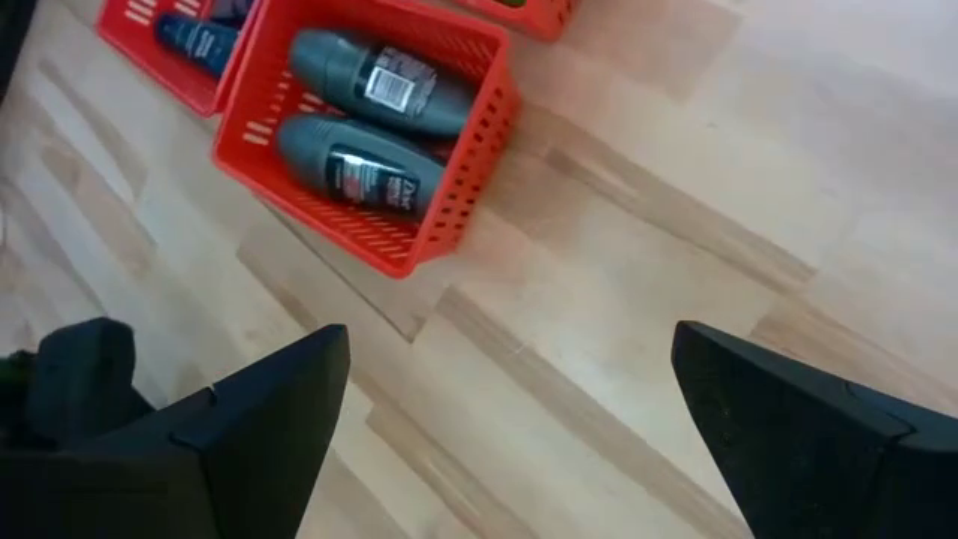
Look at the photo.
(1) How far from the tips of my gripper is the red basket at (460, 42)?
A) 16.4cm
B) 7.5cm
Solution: A
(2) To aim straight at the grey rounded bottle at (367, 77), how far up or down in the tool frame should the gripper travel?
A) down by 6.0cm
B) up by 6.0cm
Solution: B
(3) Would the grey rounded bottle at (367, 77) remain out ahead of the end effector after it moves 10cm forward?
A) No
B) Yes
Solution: B
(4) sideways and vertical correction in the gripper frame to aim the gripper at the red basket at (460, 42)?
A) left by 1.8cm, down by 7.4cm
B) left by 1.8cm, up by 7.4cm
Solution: B
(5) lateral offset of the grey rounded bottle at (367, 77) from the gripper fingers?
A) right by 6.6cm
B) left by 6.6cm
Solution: B
